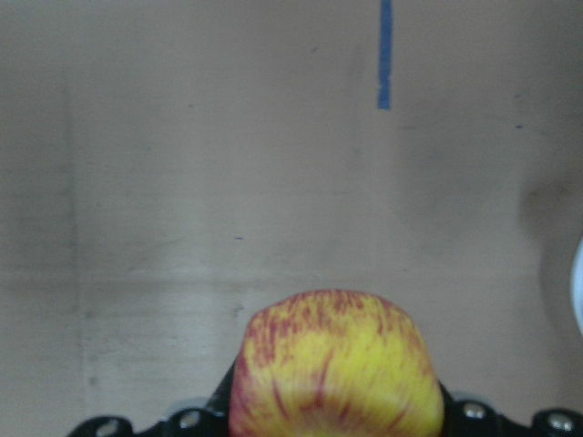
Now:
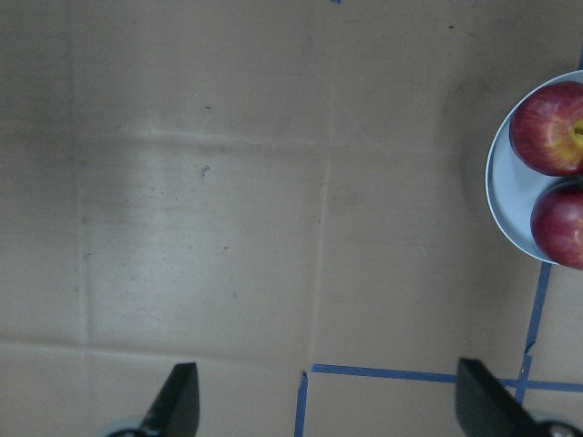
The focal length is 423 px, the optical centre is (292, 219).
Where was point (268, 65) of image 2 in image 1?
[307, 184]
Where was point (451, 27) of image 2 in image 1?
[519, 127]
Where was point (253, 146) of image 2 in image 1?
[295, 278]
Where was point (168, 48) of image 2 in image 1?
[188, 174]
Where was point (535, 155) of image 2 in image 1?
out of view
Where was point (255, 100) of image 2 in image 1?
[294, 226]
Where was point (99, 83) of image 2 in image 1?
[106, 219]
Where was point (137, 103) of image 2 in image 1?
[152, 239]
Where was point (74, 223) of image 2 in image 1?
[81, 385]
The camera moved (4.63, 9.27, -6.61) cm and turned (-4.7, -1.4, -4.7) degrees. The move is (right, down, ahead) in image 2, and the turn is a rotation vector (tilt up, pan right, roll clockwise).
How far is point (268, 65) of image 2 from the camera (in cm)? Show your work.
In image 1: (307, 184)
Lens distortion: small
With the camera's turn undone = (307, 184) rotated by (4.7, 1.4, 4.7) degrees = (322, 151)
Shift in y = 151 − 65 = 86 px
Pixels from centre = 151 − 219 = -68 px
Depth = (focal length × move down − pixels from centre × move ahead) ÷ shift = (423 × 9.27 − (-68) × (-6.61)) ÷ 86 = (3921.21 − 449.48) ÷ 86 = 3471.73 ÷ 86 = 40.4 cm
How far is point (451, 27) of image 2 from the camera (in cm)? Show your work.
In image 1: (519, 127)
Lens distortion: small
With the camera's turn undone = (519, 127) rotated by (4.7, 1.4, 4.7) degrees = (546, 109)
Shift in x = 546 − 451 = 95 px
Pixels from centre = 546 − 292 = 254 px
Depth = (focal length × move right − pixels from centre × move ahead) ÷ shift = (423 × 4.63 − 254 × (-6.61)) ÷ 95 = (1958.49 − (-1678.94)) ÷ 95 = 3637.43 ÷ 95 = 38.3 cm
